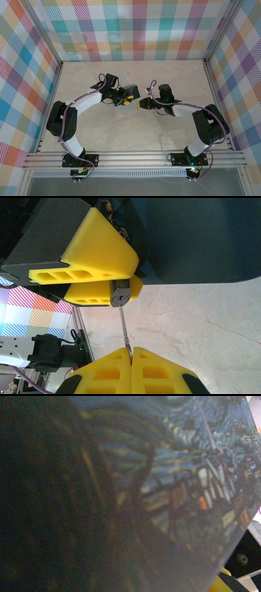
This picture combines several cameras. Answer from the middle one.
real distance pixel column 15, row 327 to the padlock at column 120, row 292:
77.3 centimeters.
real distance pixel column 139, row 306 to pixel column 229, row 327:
16.1 centimeters.
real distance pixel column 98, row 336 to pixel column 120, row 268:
37.2 centimeters.
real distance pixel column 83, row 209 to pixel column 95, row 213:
0.7 centimeters.
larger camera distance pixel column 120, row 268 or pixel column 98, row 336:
Pixel column 98, row 336.
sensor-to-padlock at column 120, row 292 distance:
10.3 centimeters.
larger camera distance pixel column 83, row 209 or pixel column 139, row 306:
Pixel column 139, row 306.
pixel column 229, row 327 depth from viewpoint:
16.1 centimeters.
